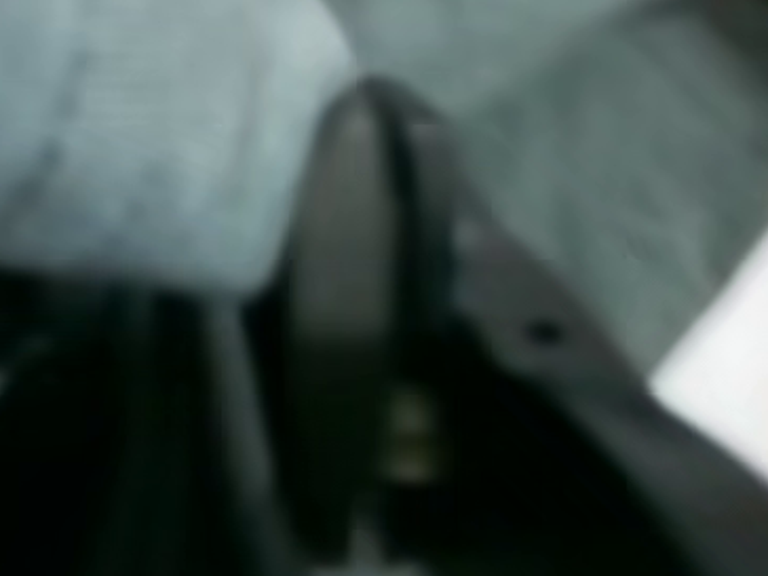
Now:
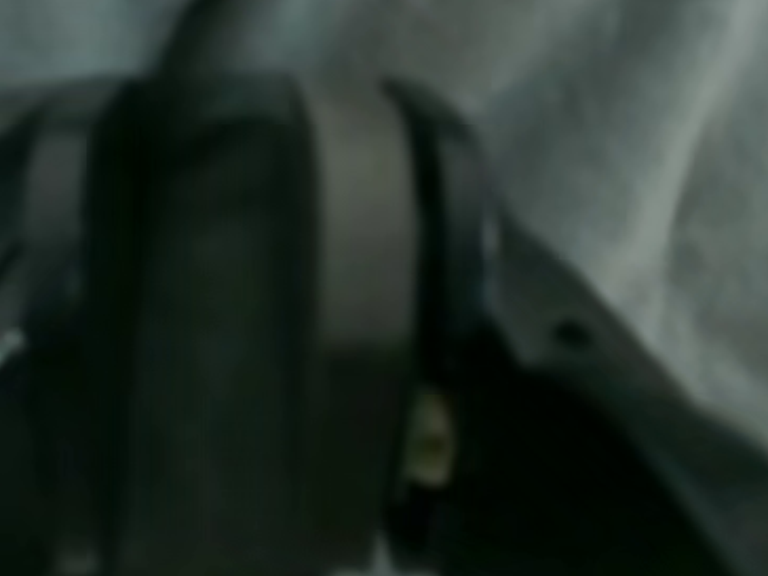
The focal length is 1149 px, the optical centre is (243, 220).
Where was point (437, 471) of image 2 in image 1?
on the gripper
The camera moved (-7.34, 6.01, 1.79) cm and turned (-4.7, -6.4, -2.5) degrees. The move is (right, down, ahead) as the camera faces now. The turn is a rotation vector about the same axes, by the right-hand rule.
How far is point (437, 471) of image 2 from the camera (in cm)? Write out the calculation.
In image 1: it moves with the camera, so can't triangulate
Depth ≈ 9.3 cm
